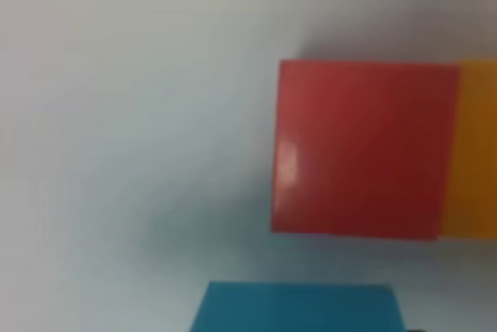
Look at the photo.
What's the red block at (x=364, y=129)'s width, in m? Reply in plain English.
To grasp the red block at (x=364, y=129), the gripper must open about 0.040 meters.
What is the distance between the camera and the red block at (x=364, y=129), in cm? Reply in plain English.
In camera coordinates, the red block at (x=364, y=129) has a depth of 13.0 centimeters.
